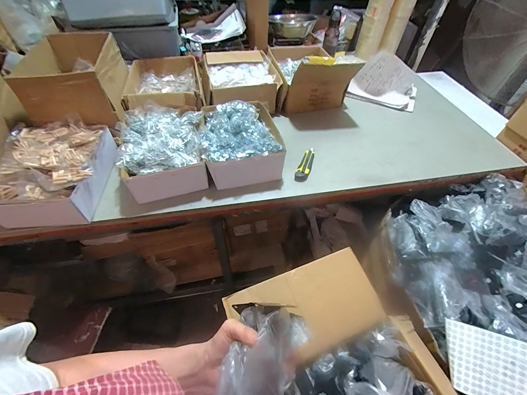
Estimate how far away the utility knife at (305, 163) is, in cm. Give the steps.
Edges: (313, 149), (297, 181)
Physical size parallel to the image plane ≈ 11.8 cm
Apparent size = √((313 − 297)² + (181 − 149)²) = 36 px
Focal length ≈ 250 px
Depth = focal length × physical size ÷ apparent size = 250 × 11.8 ÷ 36 = 81.9 cm
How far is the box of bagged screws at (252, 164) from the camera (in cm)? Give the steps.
Edges: (245, 102), (245, 185)
Physical size parallel to the image plane ≈ 26.8 cm
Apparent size = 185 − 102 = 83 px
Depth = focal length × physical size ÷ apparent size = 250 × 26.8 ÷ 83 = 80.7 cm
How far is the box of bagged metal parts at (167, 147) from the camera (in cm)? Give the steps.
Edges: (151, 102), (151, 202)
Physical size parallel to the image plane ≈ 30.6 cm
Apparent size = 202 − 102 = 100 px
Depth = focal length × physical size ÷ apparent size = 250 × 30.6 ÷ 100 = 76.5 cm
